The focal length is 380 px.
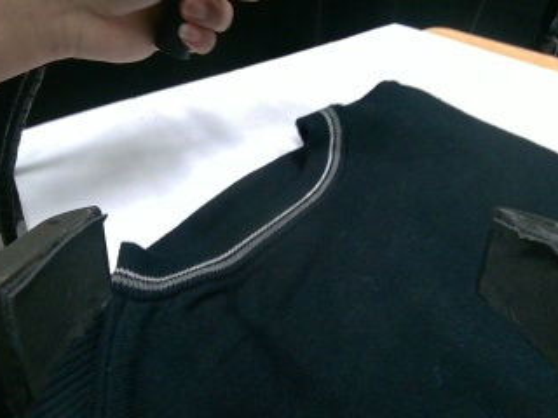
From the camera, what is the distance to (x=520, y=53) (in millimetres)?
487

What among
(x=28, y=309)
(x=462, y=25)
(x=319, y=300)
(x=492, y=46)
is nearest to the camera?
(x=28, y=309)

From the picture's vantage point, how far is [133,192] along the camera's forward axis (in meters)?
0.26

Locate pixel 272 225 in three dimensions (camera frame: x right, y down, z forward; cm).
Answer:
(-0.4, 1.0, 21.8)

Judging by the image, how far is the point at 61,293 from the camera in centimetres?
7.2

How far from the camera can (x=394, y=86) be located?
30.8 cm

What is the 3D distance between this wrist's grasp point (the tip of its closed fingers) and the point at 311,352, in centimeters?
7.7

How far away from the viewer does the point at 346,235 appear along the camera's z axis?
0.709ft

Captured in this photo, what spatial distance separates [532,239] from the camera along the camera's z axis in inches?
3.11

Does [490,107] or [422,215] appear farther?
[490,107]

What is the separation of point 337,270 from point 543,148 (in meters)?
0.17

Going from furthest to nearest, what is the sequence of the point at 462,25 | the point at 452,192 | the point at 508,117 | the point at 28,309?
the point at 462,25, the point at 508,117, the point at 452,192, the point at 28,309

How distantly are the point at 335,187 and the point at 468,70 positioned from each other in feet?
0.83

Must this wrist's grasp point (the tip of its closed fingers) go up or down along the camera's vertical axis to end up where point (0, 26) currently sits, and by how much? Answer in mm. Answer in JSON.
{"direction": "up", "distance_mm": 94}

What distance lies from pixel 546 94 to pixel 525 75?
0.04 m

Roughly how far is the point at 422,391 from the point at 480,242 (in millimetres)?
96

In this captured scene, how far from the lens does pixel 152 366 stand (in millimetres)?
148

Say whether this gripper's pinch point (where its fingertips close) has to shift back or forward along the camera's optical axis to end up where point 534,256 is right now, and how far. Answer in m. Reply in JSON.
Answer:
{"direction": "back", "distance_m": 0.034}

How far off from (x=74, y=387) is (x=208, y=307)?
6.0cm

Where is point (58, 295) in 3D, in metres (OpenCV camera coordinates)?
(-0.042, 0.017, 0.070)

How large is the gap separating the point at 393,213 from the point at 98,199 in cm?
19.3

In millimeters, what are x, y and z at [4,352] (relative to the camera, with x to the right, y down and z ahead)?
(-43, 22, 57)

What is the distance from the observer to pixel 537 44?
5.029 ft

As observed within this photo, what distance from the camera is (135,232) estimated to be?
232 mm

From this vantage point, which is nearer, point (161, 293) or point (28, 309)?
point (28, 309)

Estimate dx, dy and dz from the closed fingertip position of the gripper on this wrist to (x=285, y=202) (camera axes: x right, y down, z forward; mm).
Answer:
(0, -10, 121)
